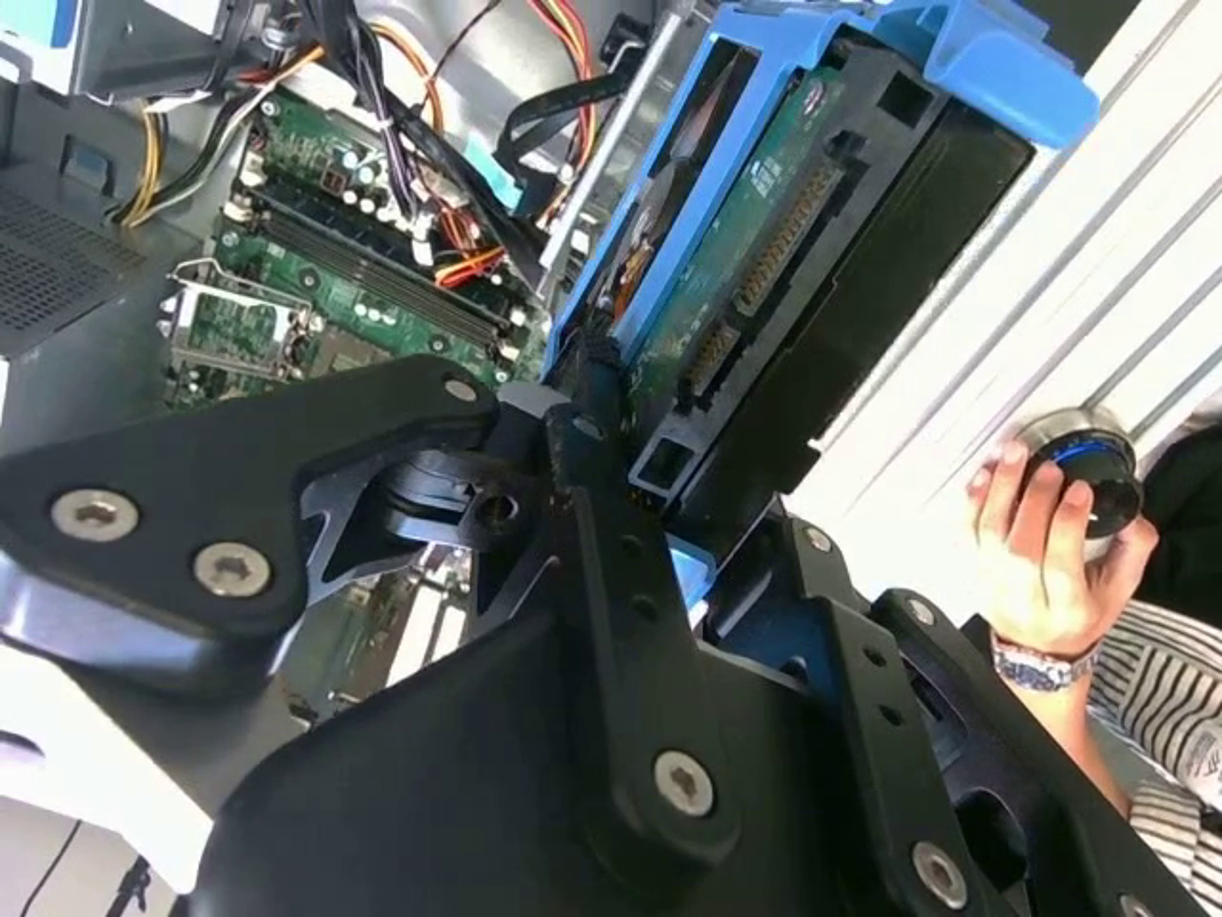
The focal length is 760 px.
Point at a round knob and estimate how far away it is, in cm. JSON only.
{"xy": [1079, 469], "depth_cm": 42.4}
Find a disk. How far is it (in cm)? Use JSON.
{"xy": [762, 249], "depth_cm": 11.6}
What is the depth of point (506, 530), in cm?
10.9
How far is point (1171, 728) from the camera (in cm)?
67.0
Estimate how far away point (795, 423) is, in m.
0.123
